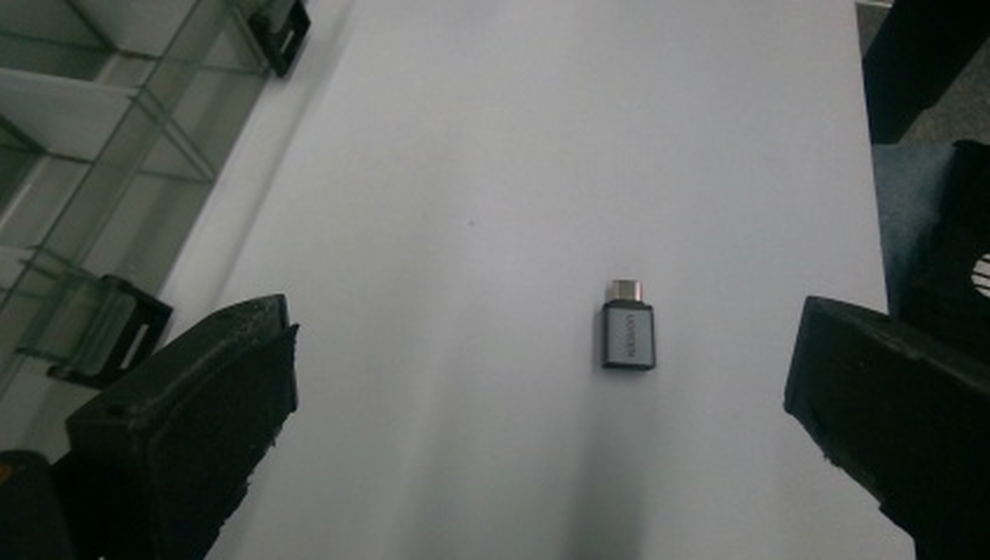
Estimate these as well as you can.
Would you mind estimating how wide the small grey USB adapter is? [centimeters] roughly 1.4 cm
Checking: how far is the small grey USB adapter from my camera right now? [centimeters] I'd say 14.7 cm.
